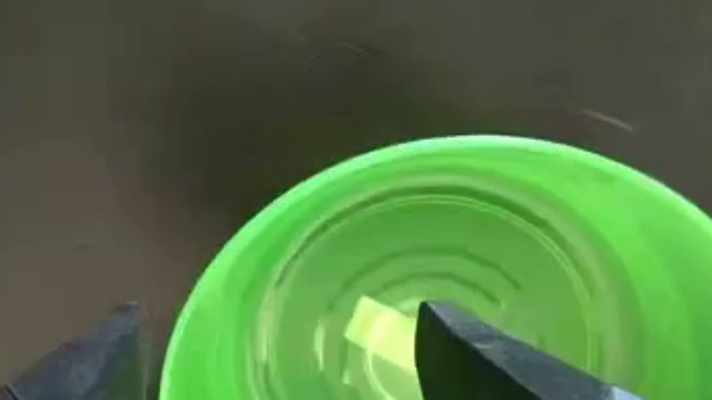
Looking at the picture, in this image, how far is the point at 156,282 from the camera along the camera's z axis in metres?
0.170

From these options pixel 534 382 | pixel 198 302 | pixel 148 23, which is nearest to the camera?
pixel 534 382

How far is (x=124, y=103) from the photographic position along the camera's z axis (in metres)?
0.162

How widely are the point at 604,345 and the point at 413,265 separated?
0.048 metres

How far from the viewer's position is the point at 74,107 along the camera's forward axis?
0.161 meters

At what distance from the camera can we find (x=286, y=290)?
165 mm

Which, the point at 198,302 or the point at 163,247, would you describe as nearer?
the point at 198,302

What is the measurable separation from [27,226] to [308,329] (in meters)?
0.080

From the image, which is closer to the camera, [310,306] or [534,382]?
[534,382]

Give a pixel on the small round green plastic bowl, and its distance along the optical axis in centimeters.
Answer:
(542, 280), 17.0 centimeters

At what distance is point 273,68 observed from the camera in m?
0.162

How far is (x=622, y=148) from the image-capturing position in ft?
0.551

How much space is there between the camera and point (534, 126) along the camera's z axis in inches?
6.54

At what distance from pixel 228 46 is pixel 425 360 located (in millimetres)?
93

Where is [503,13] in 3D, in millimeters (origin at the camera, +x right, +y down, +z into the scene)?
(32, -42, 161)

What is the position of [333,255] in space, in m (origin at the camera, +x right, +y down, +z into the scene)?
(-0.006, 0.014, 0.166)

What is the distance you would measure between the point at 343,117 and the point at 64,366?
103 millimetres

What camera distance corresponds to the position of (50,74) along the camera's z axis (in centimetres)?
15.9
